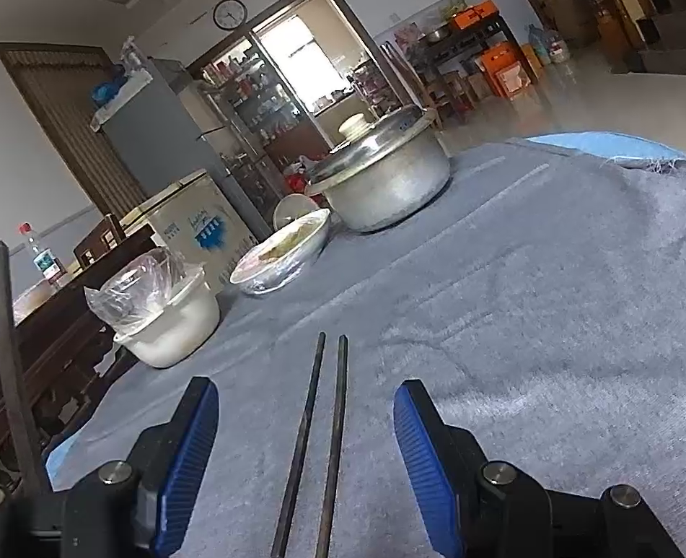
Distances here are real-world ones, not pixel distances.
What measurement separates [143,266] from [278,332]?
24.6 cm

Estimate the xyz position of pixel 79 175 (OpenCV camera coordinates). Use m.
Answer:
(-1.705, -0.680, 2.468)

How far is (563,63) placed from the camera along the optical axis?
355.2 centimetres

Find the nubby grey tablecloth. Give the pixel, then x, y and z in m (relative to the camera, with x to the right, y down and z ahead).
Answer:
[583, 340], at (0.141, 0.036, 0.231)

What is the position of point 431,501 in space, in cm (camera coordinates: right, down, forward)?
(2.0, 4.7, 8.5)

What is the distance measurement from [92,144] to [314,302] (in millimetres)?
3016

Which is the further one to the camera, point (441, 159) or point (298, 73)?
point (298, 73)

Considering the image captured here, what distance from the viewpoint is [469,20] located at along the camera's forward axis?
343.6 centimetres

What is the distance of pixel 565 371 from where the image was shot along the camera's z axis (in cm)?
22.2

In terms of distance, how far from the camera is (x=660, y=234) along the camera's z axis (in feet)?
0.824

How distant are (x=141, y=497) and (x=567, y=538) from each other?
8.3cm

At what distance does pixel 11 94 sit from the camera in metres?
2.081

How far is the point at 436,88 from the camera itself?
412.1 centimetres

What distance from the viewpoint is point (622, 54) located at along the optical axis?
2380mm

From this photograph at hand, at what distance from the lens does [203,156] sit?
2956mm

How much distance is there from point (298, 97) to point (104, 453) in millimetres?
4677

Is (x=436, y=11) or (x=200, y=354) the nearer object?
(x=200, y=354)
